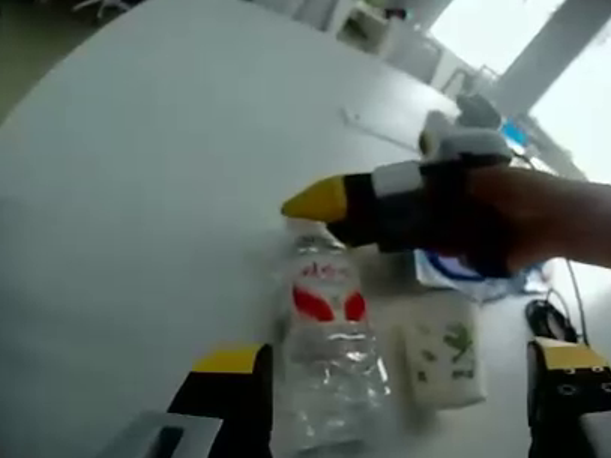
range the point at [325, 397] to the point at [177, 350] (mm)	99
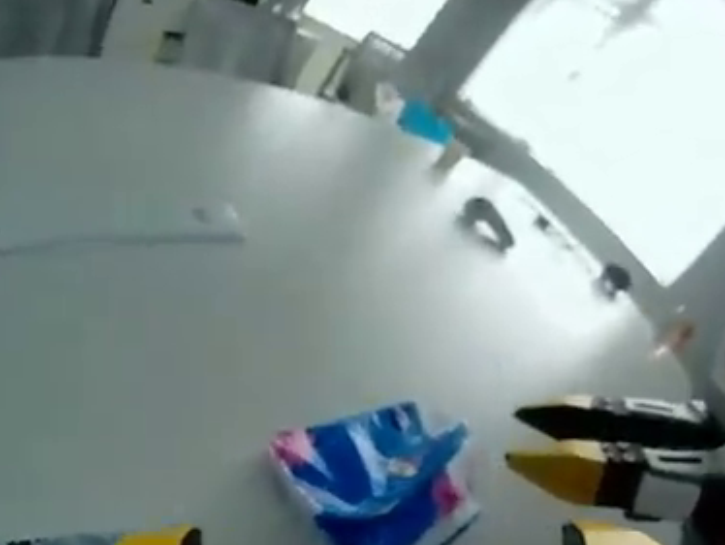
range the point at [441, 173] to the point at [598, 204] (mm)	1467
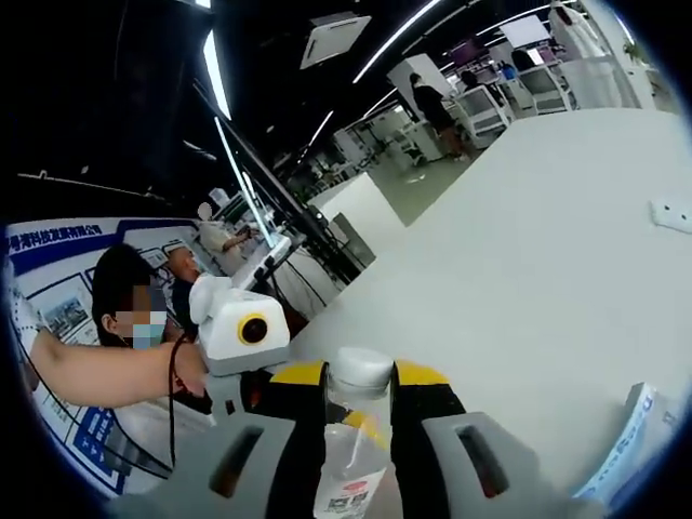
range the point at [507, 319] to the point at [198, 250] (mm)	4686
